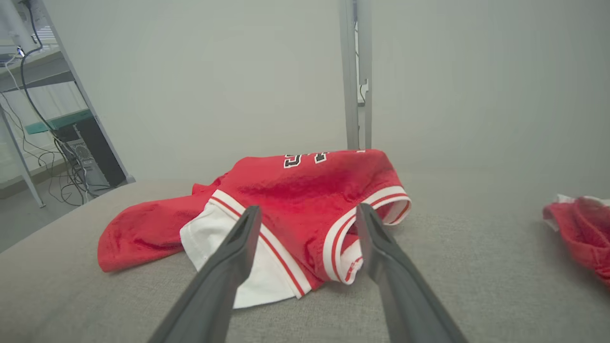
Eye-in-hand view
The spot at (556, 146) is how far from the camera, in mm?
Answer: approx. 550 millimetres
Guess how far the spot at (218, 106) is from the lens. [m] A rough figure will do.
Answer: approx. 0.73 metres
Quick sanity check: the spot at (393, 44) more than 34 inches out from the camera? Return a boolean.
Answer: false
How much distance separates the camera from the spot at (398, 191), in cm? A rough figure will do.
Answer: approx. 24 centimetres
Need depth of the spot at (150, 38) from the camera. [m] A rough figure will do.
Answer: approx. 0.67 metres
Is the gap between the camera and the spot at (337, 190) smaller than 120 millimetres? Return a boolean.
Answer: false
